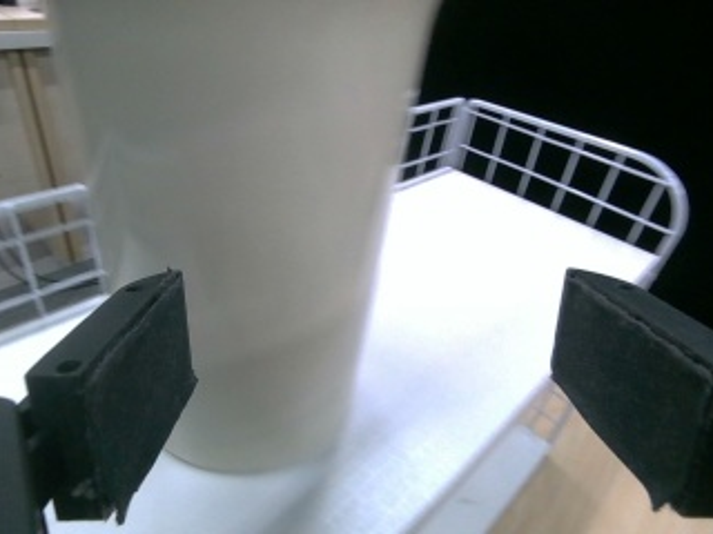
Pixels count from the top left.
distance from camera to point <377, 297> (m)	0.228
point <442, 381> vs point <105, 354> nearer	point <105, 354>
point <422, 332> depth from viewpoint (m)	0.211
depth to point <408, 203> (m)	0.312
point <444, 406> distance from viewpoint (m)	0.178
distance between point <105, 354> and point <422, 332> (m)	0.159
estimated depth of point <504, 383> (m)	0.192
